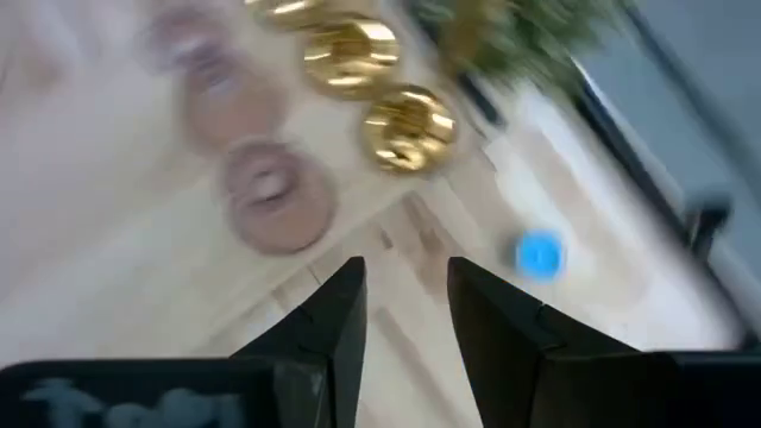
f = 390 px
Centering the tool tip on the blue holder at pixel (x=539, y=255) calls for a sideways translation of 15 centimetres right.
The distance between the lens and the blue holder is 39 centimetres.
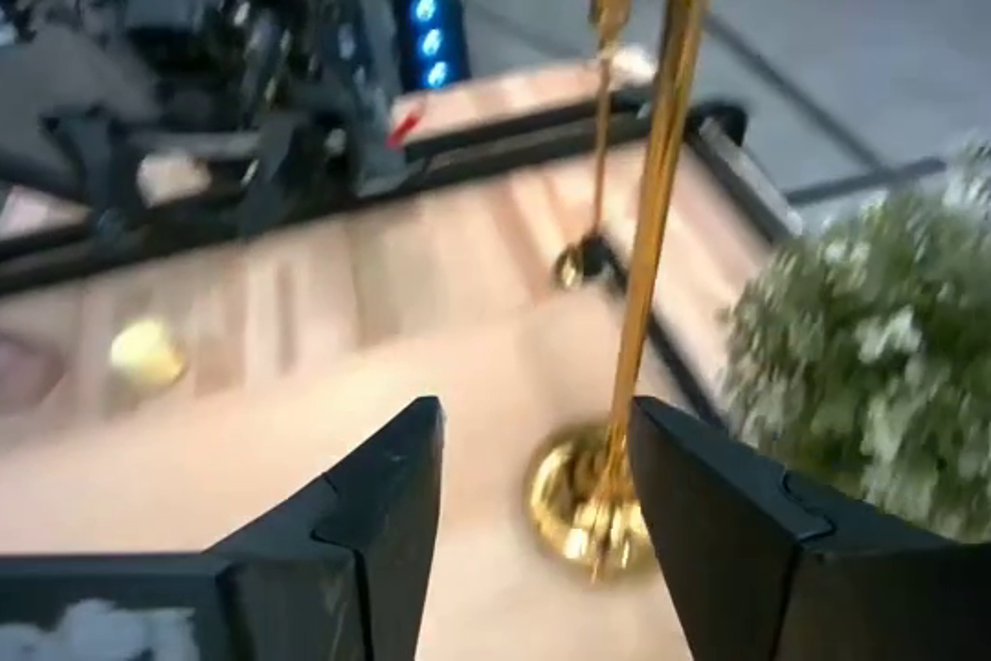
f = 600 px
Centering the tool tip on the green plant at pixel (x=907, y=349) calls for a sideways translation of 14 centimetres right.
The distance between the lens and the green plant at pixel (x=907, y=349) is 22 centimetres.
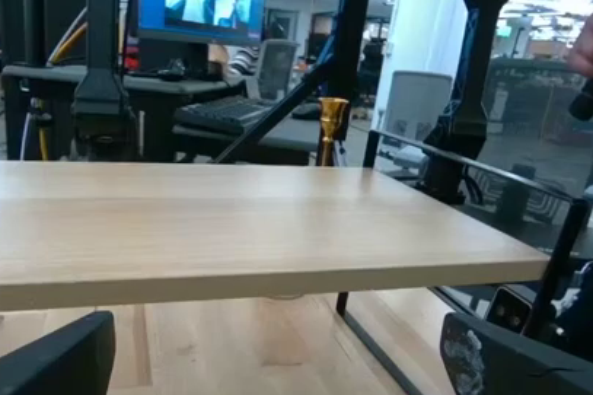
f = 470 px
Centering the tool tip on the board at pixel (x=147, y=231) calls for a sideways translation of 6 centimetres left.
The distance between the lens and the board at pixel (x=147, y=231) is 24 centimetres.
